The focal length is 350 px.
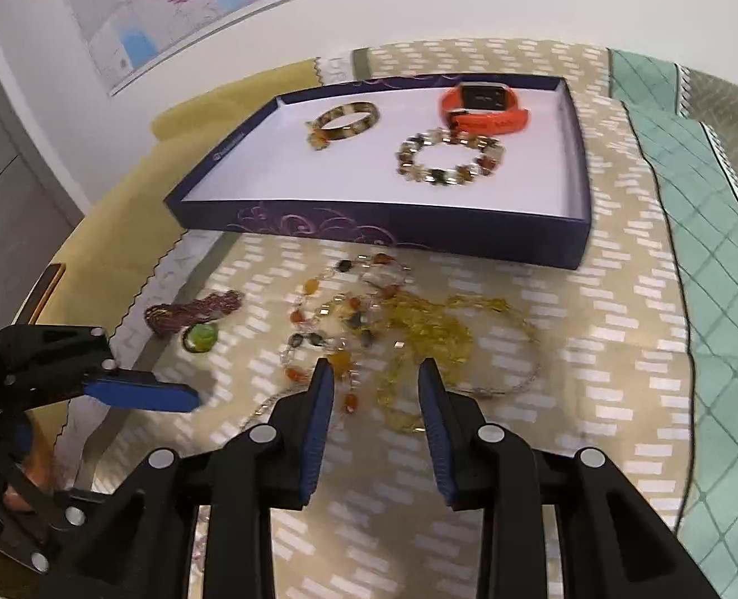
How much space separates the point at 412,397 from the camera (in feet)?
0.43

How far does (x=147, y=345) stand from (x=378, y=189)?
18.5cm

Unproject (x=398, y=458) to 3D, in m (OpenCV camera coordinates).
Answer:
(0.011, 0.060, 0.119)

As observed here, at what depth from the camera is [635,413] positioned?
3.81 inches

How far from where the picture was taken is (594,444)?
0.320 ft

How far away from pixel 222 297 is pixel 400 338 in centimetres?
11.3

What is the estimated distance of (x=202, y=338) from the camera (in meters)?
0.17

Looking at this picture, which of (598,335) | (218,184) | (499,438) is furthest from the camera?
(218,184)

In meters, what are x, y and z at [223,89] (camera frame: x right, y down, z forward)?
(-0.232, -0.328, 0.432)

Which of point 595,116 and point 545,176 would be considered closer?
point 545,176

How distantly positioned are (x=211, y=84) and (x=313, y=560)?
0.62 m

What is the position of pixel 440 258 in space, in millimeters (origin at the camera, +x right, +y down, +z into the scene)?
(36, -21, 169)

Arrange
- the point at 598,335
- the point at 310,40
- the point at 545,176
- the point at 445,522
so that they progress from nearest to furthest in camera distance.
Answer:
the point at 445,522 < the point at 598,335 < the point at 545,176 < the point at 310,40

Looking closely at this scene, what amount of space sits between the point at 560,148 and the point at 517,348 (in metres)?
0.16

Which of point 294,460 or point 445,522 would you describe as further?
point 445,522

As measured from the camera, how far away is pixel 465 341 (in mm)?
139

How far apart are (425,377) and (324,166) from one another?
7.82 inches

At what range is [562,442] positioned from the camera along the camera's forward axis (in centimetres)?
10.3

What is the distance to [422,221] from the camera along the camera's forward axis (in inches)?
6.19

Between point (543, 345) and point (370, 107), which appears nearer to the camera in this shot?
point (543, 345)

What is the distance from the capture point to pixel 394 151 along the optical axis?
0.782 ft

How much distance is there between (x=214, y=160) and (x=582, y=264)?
303 mm

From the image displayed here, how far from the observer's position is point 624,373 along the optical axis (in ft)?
0.35
